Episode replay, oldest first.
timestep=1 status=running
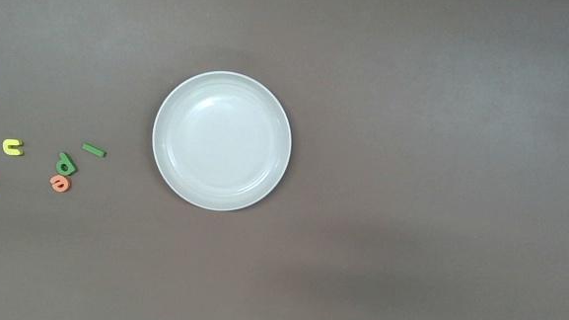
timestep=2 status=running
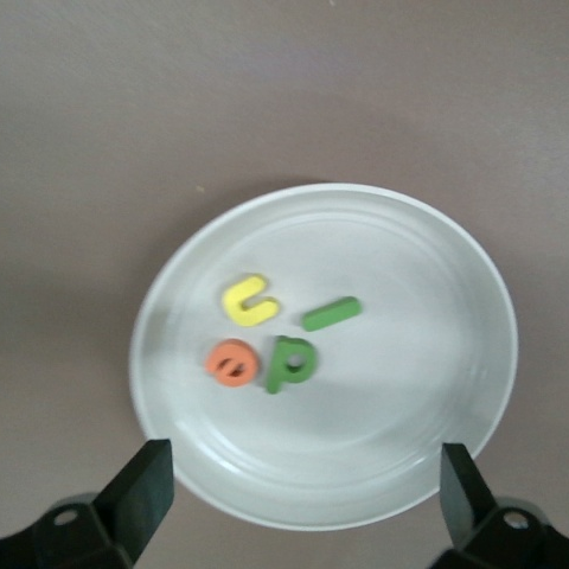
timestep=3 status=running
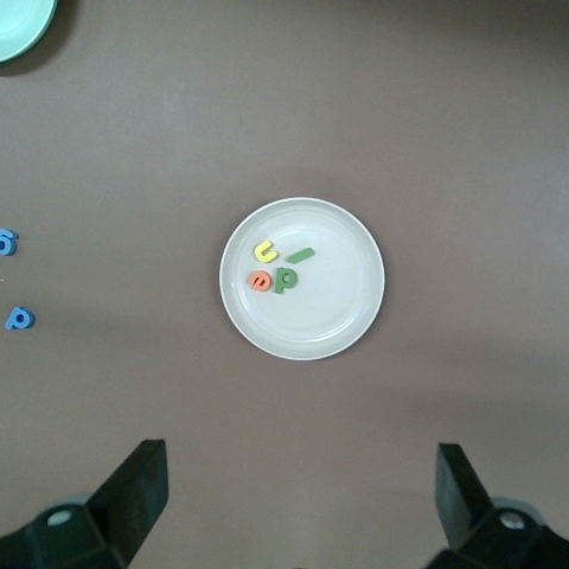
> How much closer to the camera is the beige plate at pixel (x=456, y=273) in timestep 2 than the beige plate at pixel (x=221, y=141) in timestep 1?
32.5 cm
